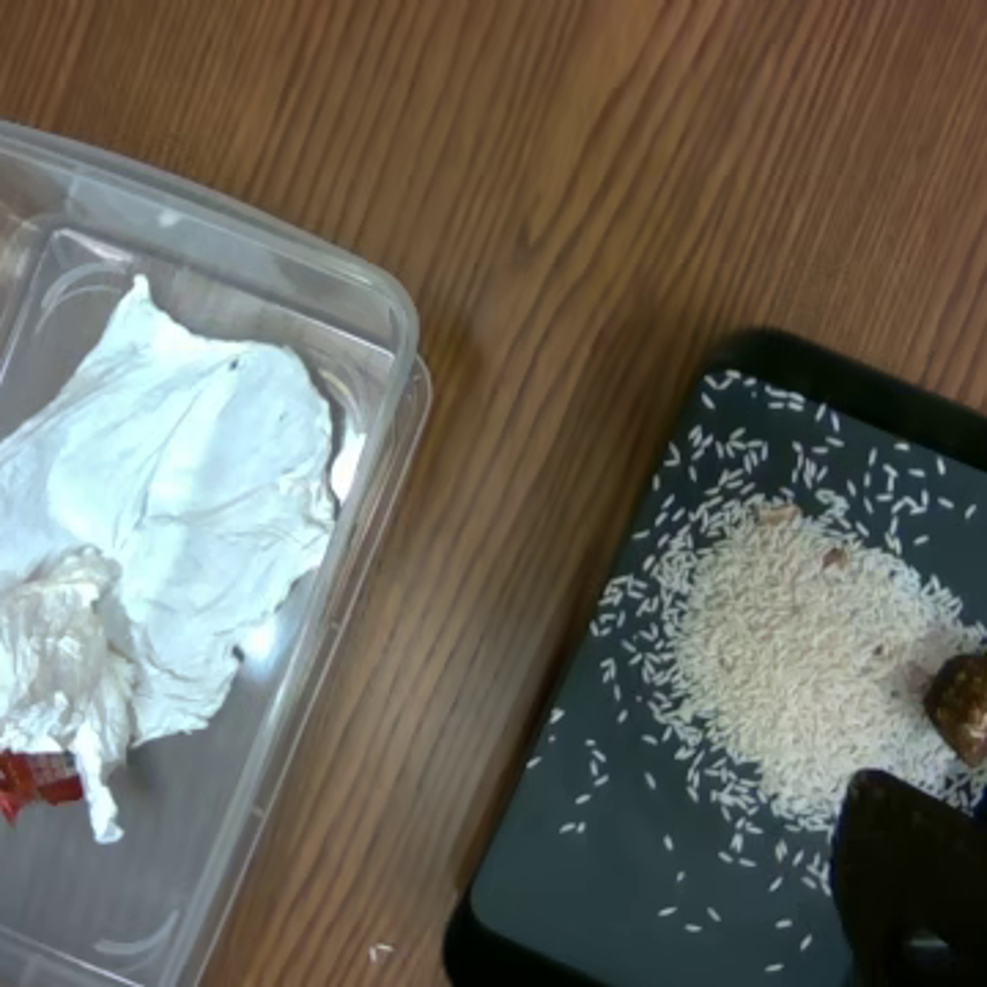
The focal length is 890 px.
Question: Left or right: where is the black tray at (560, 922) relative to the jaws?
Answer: right

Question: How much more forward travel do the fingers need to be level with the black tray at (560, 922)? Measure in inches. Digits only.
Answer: 7.3

